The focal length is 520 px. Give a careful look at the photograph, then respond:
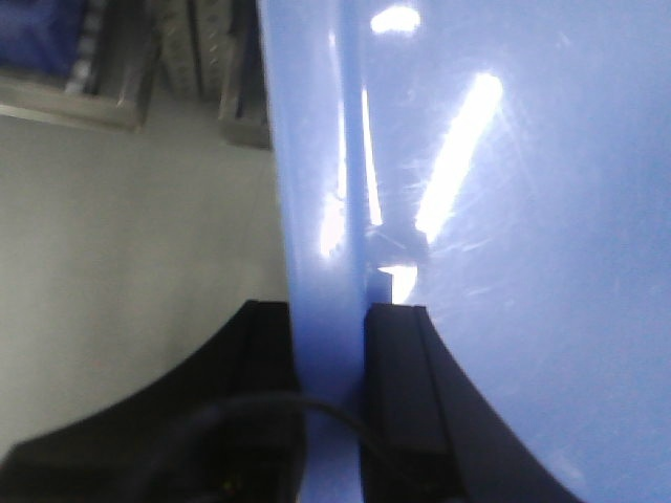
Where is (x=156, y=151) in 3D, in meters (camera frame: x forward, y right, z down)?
(1.115, -0.358, -0.164)

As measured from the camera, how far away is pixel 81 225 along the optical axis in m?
1.10

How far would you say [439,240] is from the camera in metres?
0.15

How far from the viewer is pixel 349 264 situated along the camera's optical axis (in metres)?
0.10

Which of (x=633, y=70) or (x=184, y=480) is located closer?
(x=184, y=480)

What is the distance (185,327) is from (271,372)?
1034mm

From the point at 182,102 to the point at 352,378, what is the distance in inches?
44.02

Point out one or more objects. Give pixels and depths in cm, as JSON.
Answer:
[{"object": "blue tray", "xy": [523, 262], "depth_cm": 16.3}]

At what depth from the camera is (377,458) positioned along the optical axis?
0.08 m

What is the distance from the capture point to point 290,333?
0.325 ft

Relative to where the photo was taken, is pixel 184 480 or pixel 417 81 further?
pixel 417 81

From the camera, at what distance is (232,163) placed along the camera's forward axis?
3.717ft

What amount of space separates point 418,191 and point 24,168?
1.18m

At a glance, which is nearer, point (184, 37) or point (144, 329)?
point (184, 37)

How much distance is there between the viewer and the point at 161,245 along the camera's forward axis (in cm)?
107.2

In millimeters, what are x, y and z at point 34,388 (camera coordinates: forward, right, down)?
(1020, -566, 314)

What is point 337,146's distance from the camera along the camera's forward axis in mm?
104

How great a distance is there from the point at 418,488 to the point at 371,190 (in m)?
0.09
